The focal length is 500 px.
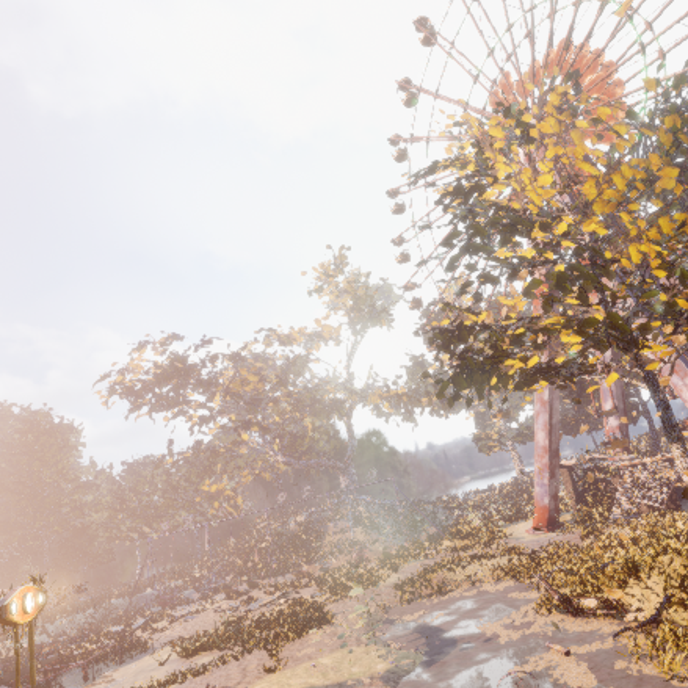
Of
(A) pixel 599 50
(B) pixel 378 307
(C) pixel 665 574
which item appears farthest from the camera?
(B) pixel 378 307

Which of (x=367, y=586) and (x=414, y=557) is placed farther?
(x=414, y=557)

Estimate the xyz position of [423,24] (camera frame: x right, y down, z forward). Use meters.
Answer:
(8.07, -31.56, 49.46)

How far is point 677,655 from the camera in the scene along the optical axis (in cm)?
1238

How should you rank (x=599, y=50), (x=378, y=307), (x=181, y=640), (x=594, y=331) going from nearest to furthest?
1. (x=594, y=331)
2. (x=181, y=640)
3. (x=599, y=50)
4. (x=378, y=307)

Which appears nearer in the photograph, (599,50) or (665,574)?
(665,574)

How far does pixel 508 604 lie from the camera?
20649 mm

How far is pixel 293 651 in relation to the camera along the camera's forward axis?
20.1m

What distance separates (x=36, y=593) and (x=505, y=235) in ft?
48.2

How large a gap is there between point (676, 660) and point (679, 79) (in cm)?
1731

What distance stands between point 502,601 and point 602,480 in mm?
16323

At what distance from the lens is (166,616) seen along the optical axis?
39156 mm

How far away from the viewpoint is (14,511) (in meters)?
73.1

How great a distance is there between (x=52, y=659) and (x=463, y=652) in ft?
73.3

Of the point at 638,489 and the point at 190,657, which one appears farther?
the point at 638,489

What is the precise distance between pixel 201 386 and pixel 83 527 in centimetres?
3393

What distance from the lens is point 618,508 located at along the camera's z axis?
95.5ft

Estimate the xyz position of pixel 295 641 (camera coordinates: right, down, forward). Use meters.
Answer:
(-1.99, 12.70, 21.41)

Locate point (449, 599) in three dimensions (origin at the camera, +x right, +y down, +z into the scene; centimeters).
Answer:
(517, 1239, 2393)

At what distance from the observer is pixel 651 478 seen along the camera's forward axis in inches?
1124

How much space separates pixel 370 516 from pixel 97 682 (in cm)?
3293

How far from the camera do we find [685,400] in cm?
2484

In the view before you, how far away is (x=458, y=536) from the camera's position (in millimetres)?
36102
